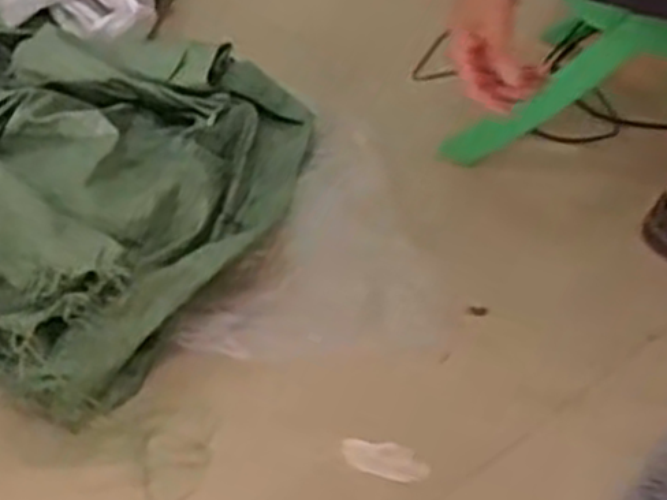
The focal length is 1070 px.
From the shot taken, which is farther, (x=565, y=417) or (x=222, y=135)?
(x=222, y=135)

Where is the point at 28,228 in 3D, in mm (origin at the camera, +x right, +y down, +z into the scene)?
(-334, -23, 1151)

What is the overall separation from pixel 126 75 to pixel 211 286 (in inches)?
14.18

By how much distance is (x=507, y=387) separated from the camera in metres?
1.15

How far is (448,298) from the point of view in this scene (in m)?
1.25

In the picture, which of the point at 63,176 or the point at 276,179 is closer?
the point at 63,176

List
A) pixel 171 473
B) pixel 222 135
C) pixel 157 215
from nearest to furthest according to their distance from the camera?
pixel 171 473
pixel 157 215
pixel 222 135

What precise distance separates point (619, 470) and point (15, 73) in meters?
0.95

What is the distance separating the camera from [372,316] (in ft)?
4.01

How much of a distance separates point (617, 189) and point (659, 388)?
14.02 inches

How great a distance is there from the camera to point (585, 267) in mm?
1295

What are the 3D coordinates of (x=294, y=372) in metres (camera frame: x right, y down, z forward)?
(-0.042, 0.131, 1.151)

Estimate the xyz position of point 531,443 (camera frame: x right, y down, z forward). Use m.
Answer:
(0.199, 0.196, 1.105)

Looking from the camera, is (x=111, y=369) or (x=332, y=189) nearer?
(x=111, y=369)

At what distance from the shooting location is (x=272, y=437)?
1084 mm

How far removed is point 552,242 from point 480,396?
0.906ft

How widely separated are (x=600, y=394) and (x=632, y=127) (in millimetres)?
454

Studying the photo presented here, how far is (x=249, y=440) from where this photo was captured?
1082mm

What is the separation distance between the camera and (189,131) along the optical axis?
136.1 centimetres

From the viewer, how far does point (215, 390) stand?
3.725 feet

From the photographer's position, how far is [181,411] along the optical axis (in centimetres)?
111.5

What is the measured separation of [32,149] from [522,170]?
24.64 inches

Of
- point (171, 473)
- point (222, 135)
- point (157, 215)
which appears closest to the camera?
point (171, 473)
